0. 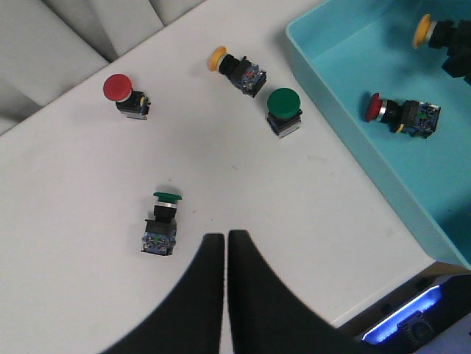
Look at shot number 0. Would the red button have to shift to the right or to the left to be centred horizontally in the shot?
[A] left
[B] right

[B]

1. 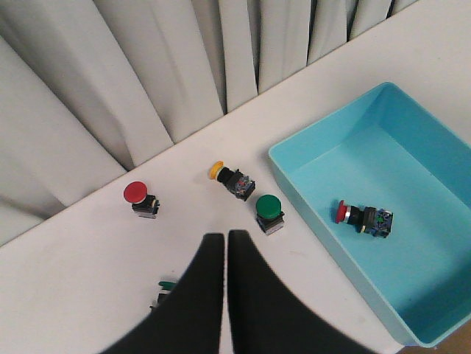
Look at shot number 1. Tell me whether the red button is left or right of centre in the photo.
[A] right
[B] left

[B]

